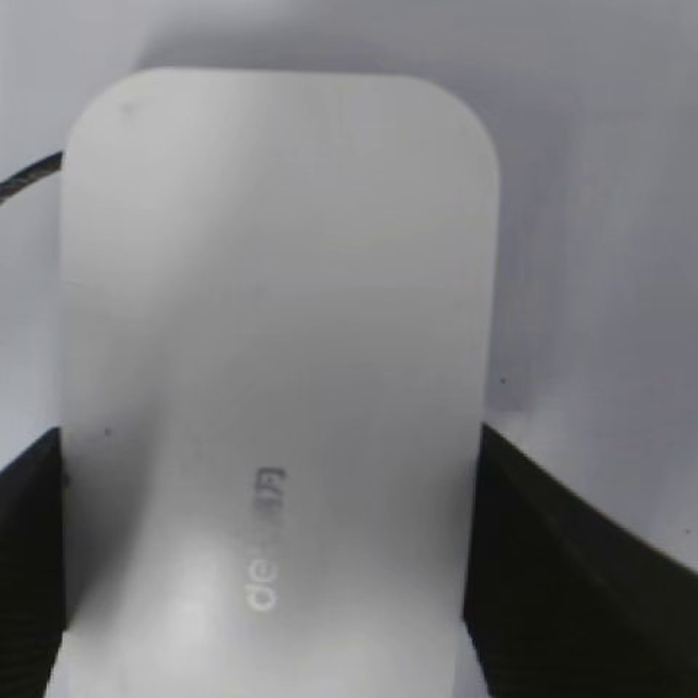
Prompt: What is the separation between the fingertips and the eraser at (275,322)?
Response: Approx. 3.2cm.

